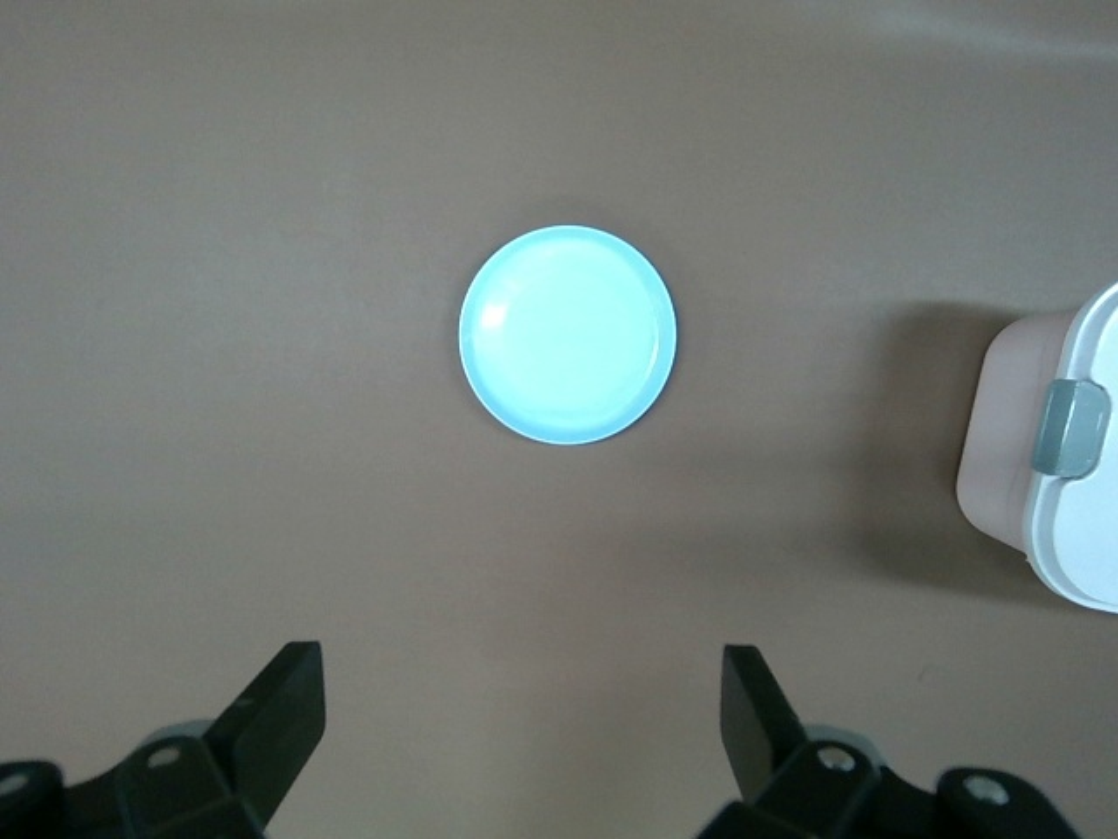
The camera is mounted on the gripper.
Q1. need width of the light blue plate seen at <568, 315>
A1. 0.184 metres

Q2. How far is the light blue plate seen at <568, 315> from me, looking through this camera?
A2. 0.589 metres

